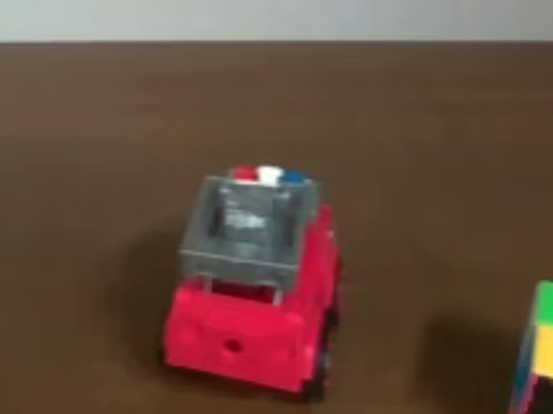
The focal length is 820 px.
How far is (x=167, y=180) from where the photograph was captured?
453 mm

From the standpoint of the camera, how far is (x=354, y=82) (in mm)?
568

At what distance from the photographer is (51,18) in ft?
1.968

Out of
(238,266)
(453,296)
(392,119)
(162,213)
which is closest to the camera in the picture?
(238,266)

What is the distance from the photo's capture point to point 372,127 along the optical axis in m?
0.517

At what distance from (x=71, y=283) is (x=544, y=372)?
0.195m

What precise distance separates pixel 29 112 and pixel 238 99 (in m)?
0.136

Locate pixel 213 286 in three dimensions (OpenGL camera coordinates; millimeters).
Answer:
(-23, -28, -299)

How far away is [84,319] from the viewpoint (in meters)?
0.355

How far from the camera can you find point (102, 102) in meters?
0.525

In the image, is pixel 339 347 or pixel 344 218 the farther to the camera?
pixel 344 218

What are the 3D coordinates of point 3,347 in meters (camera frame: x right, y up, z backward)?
(-0.114, -0.060, -0.337)

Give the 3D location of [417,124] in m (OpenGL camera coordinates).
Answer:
(0.081, 0.050, -0.520)

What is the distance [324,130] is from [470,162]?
8.3cm

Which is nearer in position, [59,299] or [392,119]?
[59,299]

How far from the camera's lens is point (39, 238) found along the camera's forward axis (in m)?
0.400

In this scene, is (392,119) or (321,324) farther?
(392,119)

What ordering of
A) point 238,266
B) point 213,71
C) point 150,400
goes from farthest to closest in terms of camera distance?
point 213,71, point 150,400, point 238,266

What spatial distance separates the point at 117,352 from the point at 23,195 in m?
0.130

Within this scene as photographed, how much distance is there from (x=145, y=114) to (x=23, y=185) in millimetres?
106

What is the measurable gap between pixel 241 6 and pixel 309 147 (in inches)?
6.64

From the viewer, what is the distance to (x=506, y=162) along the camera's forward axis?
48.8 centimetres

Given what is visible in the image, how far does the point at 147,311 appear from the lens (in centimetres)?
36.3
